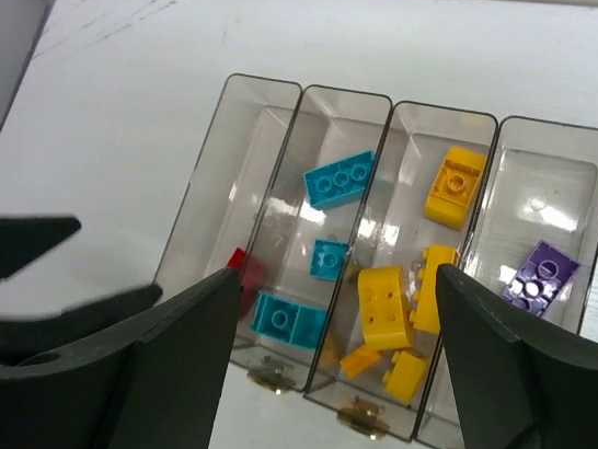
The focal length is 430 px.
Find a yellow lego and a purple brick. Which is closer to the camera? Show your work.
Yellow lego: pixel (458, 177), depth ~ 33.7 cm
Purple brick: pixel (549, 267), depth ~ 30.5 cm
Depths: 30.5 < 33.7
Closer: purple brick
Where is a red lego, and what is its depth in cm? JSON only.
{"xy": [256, 273], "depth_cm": 35.4}
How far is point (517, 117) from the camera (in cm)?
29.4
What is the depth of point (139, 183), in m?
0.463
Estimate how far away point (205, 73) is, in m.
0.466
